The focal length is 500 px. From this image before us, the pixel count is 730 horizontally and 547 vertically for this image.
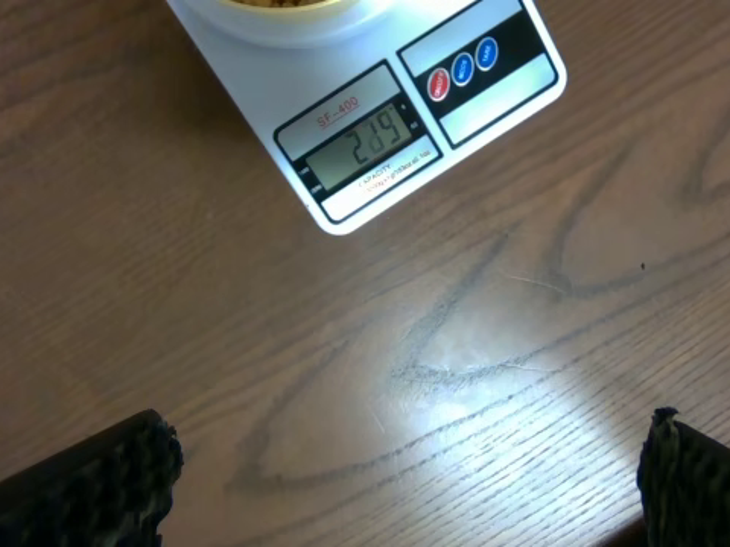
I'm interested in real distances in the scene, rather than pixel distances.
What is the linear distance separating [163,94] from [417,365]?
0.198 m

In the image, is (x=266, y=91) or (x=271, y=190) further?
(x=271, y=190)

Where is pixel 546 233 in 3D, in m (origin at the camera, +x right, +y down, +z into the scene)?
(0.102, -0.023, 0.270)

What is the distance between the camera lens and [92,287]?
10.97 inches

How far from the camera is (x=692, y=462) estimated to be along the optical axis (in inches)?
2.94

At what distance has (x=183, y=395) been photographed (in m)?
0.284

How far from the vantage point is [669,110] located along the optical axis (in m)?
0.261

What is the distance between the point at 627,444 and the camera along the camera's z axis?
282 millimetres

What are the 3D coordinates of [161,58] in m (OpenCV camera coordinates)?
(-0.104, -0.111, 0.265)

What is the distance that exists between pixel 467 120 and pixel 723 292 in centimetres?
18.4

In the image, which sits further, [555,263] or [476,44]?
[555,263]

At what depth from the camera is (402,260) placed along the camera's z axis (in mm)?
273

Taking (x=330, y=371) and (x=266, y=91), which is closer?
(x=266, y=91)

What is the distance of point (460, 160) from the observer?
0.267 metres

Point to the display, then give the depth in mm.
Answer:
[365, 140], 249 mm

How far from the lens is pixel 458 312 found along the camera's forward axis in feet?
0.905

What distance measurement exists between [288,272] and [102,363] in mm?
113

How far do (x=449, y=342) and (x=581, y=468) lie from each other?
0.372ft
